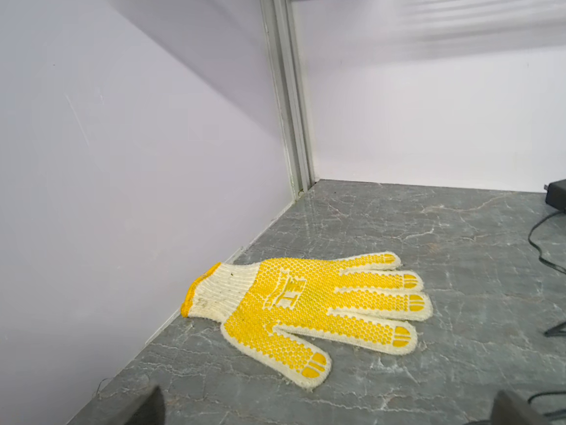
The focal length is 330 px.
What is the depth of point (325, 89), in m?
0.532
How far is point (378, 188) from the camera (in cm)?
51.8
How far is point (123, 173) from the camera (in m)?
0.331
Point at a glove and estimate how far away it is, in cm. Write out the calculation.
Position in the image: (347, 300)
Opposite edges: (221, 327), (430, 315)
Span in the image = √((430 - 221)² + (327 - 315)²) = 209 px
Physical span ≈ 18.5 cm
Depth = focal length · physical span / span in the image = 330 · 18.5 / 209 = 29.2 cm
